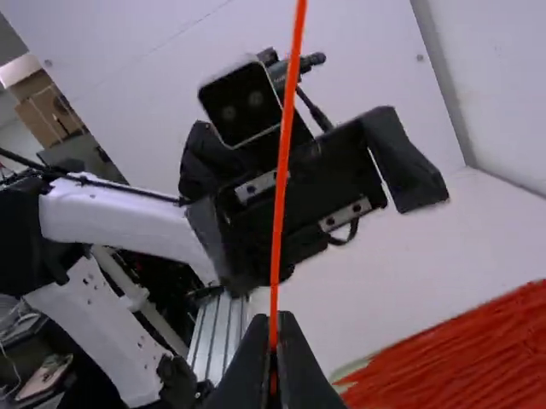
Could you estimate how far the point at [345, 204] is from the camera?
[A] 6 inches
[B] 23 inches
[C] 9 inches
[D] 14 inches

C

Could you estimate how far the point at [530, 44] is from the camera?
[A] 13 inches
[B] 21 inches

B

Could you estimate how far the point at [126, 123] is from the camera?
[A] 16 inches
[B] 30 inches

B

Could you estimate how far the point at [251, 244] is from the camera?
[A] 17 inches
[B] 9 inches

B

Could you estimate how far the point at [358, 297] is from the camera?
[A] 12 inches
[B] 25 inches

B

